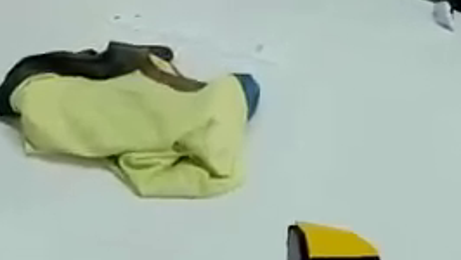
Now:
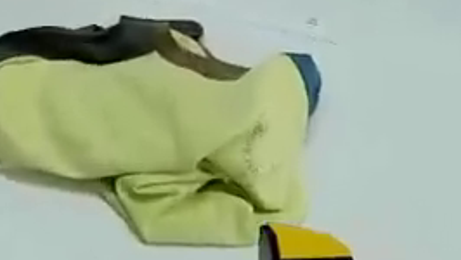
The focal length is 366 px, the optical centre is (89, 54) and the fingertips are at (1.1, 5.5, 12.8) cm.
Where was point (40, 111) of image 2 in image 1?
[63, 112]
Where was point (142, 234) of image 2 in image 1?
[138, 190]
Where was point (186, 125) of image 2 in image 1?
[163, 121]
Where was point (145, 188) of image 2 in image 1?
[139, 160]
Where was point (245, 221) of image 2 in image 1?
[204, 182]
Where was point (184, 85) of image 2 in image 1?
[160, 94]
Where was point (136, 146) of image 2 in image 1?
[130, 134]
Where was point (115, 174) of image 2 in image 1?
[117, 153]
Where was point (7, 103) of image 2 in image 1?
[38, 107]
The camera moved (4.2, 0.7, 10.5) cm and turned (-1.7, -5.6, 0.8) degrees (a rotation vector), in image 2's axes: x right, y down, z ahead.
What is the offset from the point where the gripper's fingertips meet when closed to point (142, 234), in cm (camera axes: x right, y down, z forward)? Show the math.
Same point in image 1: (138, 190)
Lens distortion: too large to triangulate
Estimated depth ≈ 17.5 cm
Right of the camera ≈ 2.8 cm
Down from the camera ≈ 9.5 cm
From the fingertips = (right, down, depth) - fingertips = (2.8, 9.5, 17.5) - (1.1, 5.5, 12.8) = (1.7, 4.0, 4.7) cm
Would closing now pinch that exact spot? no
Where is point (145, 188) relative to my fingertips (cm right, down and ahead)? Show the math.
Same point in image 1: (139, 160)
Lens distortion: small
With the camera's turn undone = (139, 160) rotated by (1.7, 5.6, -0.8) degrees = (177, 149)
Parallax in y = 149 - 188 = -39 px
Pixels from centre = 149 - 54 = 95 px
Depth = (focal length * move down - pixels from centre * move ahead) / parallax = (366 * 0.7 - 95 * 10.5) / (-39) = (256.2 - 997.5) / (-39) = -741.3 / (-39) = 19.0 cm
Right of the camera ≈ 3.1 cm
Down from the camera ≈ 7.3 cm
From the fingertips = (right, down, depth) - fingertips = (3.1, 7.3, 19.0) - (1.1, 5.5, 12.8) = (2.0, 1.8, 6.2) cm
Would closing now pinch that exact spot? no
